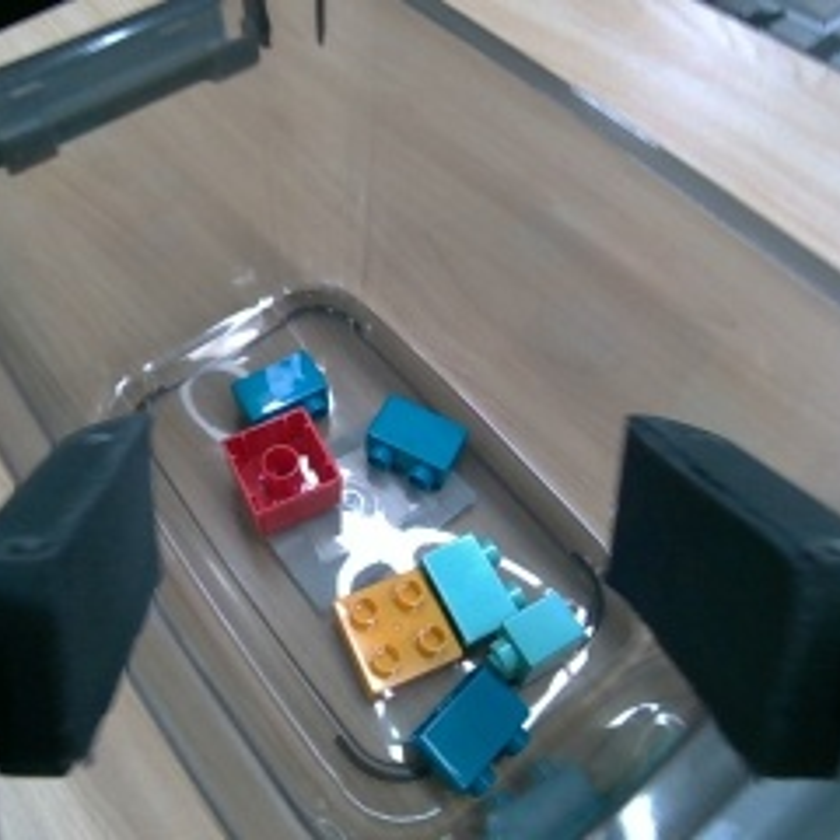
### Reading the photo row by row from the top, which of the orange block at pixel 397,628 or the red block at pixel 278,474 would you reach first?
The red block.

### With the gripper at the image centre, which of its sides is more likely to bump the red block at pixel 278,474, right or left?
Left.

